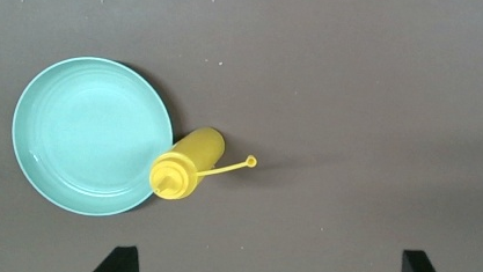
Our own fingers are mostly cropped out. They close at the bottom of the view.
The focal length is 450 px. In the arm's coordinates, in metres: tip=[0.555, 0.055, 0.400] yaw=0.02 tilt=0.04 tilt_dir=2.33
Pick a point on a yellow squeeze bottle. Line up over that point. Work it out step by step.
Yellow squeeze bottle: pixel (178, 170)
Spot straight below the gripper: (300, 116)
Offset right in the picture ≈ -0.110 m
Offset up in the picture ≈ -0.031 m
Picture right, in the arm's axes = (cos(yaw), sin(yaw)) = (cos(0.02), sin(0.02)) = (1.000, 0.020)
Picture up, in the arm's axes = (-sin(yaw), cos(yaw)) = (-0.020, 1.000)
Move = offset right × picture right + offset up × picture up = -0.110 × (1.000, 0.020) + (-0.031) × (-0.020, 1.000) = (-0.109, -0.033) m
Goal = tip + move = (0.555, 0.055) + (-0.109, -0.033) = (0.446, 0.022) m
Distance to move = √((-0.109)² + (-0.033)²) = 0.114 m
Already lined up (within 0.02 m)? 0.114 ≥ 0.02, so no
